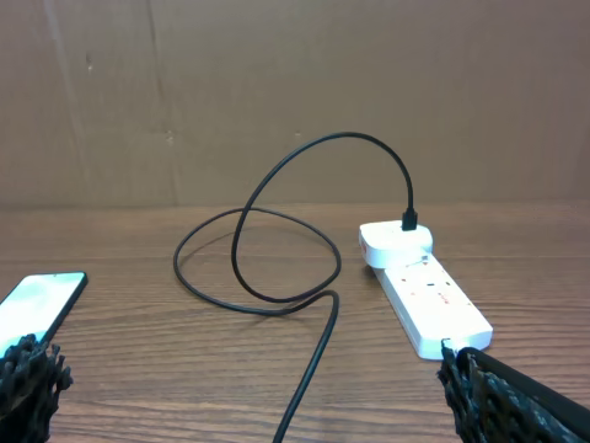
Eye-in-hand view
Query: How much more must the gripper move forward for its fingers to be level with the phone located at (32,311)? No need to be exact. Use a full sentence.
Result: Projected onto the approach axis, the distance from the fingertips to the phone located at (32,311) comes to 25 cm.
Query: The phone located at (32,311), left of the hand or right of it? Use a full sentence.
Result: For alignment with the phone located at (32,311), the direction of travel is left.
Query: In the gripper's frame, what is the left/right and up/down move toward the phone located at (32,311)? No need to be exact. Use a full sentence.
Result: In the gripper's frame, pointing the fingers straight at the phone located at (32,311) calls for a shift of 23 cm to the left and 18 cm down.
